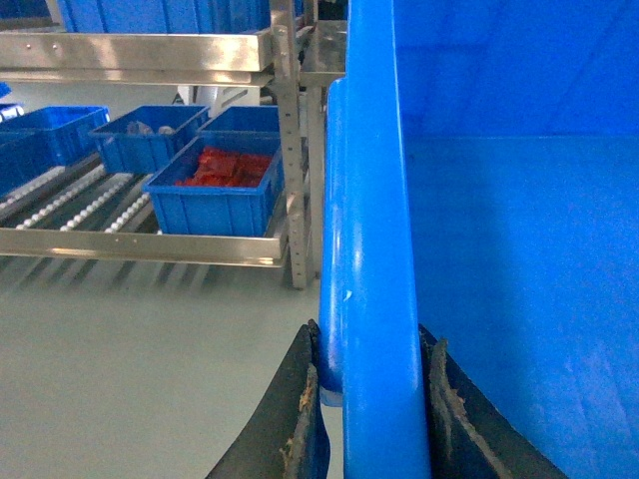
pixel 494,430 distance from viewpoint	6.5 cm
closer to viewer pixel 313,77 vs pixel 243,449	pixel 243,449
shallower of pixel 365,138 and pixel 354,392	pixel 354,392
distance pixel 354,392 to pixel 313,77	104.7 cm
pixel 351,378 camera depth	7.4 cm
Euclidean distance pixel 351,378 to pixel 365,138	5.7 cm
